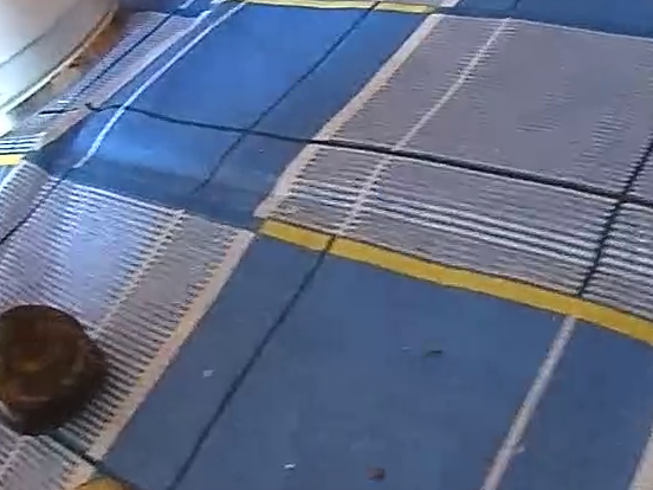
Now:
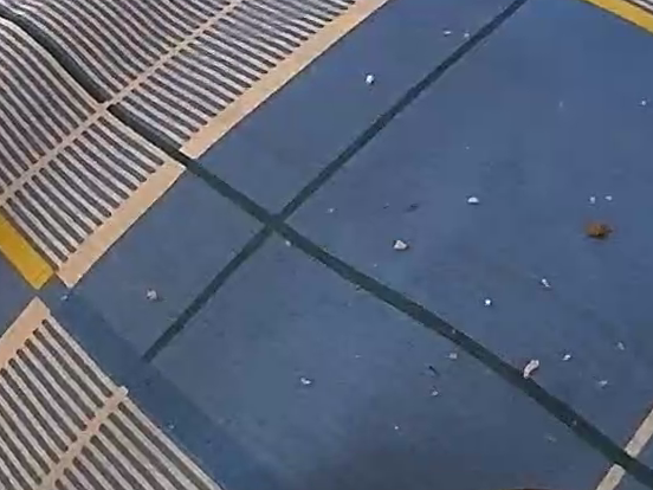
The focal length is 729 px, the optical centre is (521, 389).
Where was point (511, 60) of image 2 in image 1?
[307, 335]
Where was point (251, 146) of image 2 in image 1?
[136, 444]
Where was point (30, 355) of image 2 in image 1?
out of view
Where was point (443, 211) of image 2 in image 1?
[270, 477]
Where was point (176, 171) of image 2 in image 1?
[89, 471]
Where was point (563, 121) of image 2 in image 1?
[347, 381]
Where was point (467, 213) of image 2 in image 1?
[286, 475]
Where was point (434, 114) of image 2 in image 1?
[256, 396]
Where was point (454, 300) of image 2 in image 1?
out of view
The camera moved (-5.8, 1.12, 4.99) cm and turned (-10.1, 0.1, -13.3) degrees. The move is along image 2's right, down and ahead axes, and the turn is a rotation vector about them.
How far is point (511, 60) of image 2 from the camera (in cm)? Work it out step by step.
Match in image 1: (307, 335)
Lens distortion: too large to triangulate
Depth by eye ~ 17.6 cm
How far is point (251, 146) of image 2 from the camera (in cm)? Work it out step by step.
Match in image 1: (136, 444)
Lens distortion: too large to triangulate
Depth by eye ~ 16.7 cm
